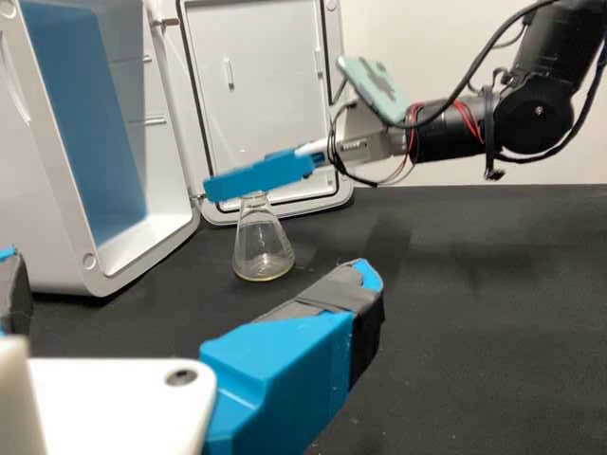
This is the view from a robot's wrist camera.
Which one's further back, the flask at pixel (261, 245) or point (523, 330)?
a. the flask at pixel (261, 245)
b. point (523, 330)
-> a
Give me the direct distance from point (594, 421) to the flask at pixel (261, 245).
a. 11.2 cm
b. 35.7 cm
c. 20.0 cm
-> b
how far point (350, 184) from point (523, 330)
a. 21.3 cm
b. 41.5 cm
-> b
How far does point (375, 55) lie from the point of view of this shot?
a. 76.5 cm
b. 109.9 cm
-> a
